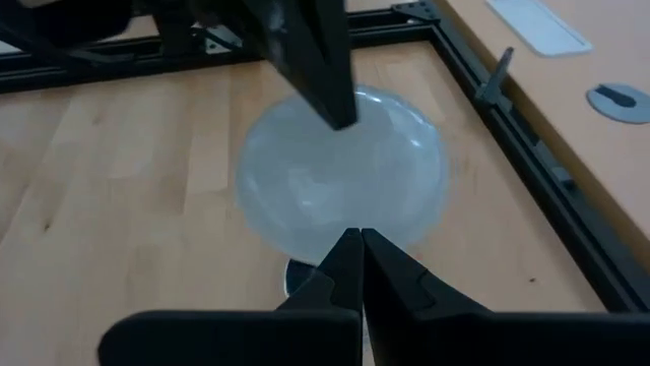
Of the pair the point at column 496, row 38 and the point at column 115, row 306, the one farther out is the point at column 496, row 38.
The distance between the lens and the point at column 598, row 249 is 10.7 in.
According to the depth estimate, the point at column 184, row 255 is 11.7 in from the camera.
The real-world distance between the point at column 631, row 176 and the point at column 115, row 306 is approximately 19.5 in.
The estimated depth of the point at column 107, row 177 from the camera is 14.1 in.
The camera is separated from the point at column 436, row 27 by 19.3 in.
